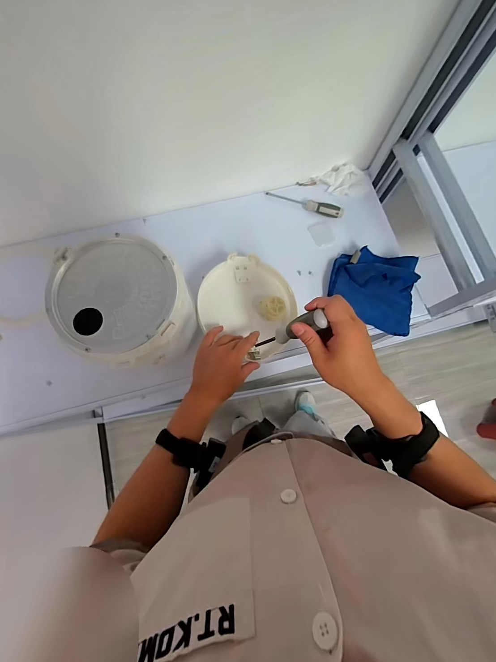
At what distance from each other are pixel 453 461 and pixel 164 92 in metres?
0.94

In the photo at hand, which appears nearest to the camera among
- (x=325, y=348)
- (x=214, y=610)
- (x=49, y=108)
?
(x=214, y=610)

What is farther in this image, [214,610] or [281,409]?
[281,409]

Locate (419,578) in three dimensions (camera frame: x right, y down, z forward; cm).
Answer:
(11.6, 16.7, 18.8)

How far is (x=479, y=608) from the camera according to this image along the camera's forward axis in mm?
180

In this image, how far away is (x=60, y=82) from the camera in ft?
1.96

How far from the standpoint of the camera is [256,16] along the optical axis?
0.62m

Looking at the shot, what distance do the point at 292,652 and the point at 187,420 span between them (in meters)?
0.30

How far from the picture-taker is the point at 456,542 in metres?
0.21

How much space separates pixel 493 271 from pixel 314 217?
37.0 centimetres

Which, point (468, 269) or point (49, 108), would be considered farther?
point (49, 108)

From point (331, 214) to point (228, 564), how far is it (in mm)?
668

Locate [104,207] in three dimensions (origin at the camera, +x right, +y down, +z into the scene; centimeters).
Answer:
(-39.4, -34.1, 76.5)

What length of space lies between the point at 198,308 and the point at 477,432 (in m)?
1.86

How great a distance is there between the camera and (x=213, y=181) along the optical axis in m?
0.79

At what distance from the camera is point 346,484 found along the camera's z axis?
29.1 cm

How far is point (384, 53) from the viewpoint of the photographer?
55.6cm

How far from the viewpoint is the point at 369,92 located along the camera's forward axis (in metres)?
0.60

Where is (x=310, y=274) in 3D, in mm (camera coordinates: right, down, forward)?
(144, -131, 640)

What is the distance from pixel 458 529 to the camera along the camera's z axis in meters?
0.22

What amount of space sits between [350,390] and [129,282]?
0.35 m

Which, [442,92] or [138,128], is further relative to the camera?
[138,128]

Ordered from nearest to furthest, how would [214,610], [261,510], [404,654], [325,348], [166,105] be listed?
[404,654] → [214,610] → [261,510] → [325,348] → [166,105]
